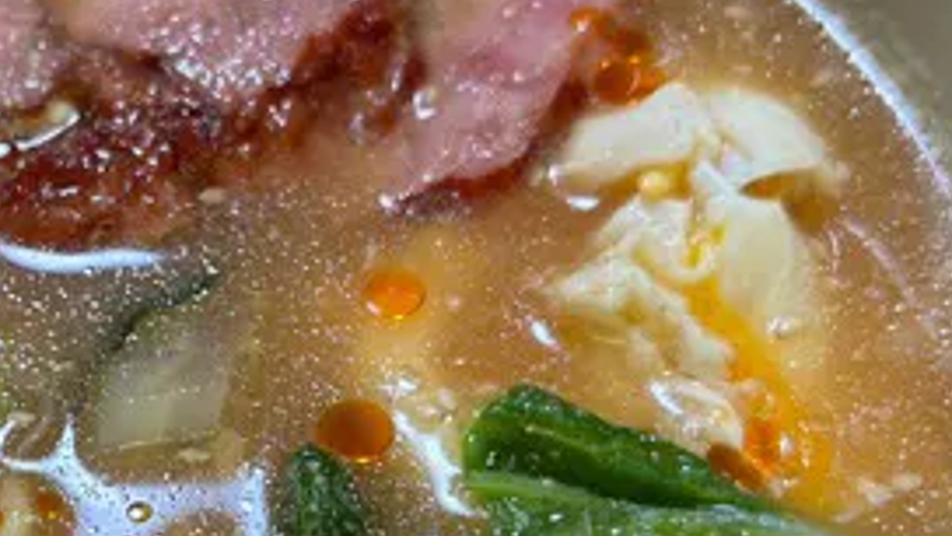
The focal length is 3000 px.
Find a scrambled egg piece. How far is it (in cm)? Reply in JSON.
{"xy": [708, 271], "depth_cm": 27.1}
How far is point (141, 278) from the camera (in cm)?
28.0
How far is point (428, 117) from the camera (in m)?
0.29
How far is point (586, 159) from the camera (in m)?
0.28
